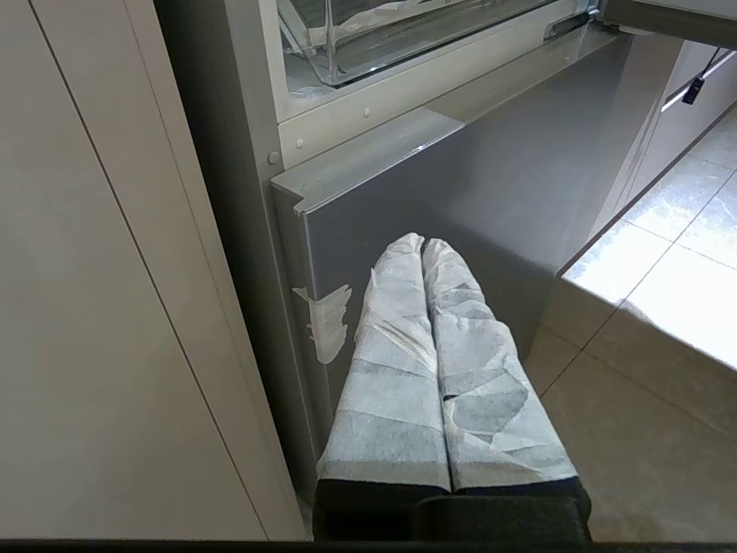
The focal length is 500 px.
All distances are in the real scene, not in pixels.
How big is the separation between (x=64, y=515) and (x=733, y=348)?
1424mm

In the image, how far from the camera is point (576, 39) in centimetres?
66.4

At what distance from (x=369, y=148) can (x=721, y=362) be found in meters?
1.152

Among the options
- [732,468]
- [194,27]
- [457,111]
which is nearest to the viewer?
[194,27]

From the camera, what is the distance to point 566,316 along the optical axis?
127.3cm

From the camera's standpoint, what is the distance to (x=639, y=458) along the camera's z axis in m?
1.010

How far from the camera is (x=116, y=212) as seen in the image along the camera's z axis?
0.393 m

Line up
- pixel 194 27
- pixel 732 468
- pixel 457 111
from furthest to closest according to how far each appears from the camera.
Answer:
1. pixel 732 468
2. pixel 457 111
3. pixel 194 27

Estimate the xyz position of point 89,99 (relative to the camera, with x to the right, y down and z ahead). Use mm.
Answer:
(-189, -120, 340)

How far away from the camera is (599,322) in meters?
1.262

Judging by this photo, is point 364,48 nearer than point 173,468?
Yes

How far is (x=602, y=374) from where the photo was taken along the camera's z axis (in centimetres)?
114.9

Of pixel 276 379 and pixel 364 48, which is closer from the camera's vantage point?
pixel 364 48

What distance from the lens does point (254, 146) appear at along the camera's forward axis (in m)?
0.423

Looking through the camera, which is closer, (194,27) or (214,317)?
(194,27)

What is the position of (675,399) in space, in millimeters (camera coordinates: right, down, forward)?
(695, 277, 1108)

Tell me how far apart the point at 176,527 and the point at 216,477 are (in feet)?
0.268

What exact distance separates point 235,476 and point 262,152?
491mm

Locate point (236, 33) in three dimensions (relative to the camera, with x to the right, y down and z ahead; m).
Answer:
(-0.096, -0.177, 0.366)

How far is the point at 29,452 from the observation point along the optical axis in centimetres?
45.4

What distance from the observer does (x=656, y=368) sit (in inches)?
45.90

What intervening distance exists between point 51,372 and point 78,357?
0.023 m

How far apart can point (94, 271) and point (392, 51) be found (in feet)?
1.103
